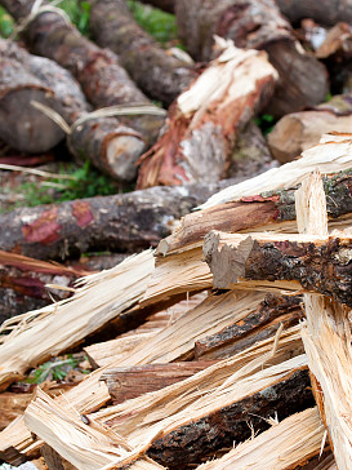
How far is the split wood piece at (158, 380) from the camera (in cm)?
262.3
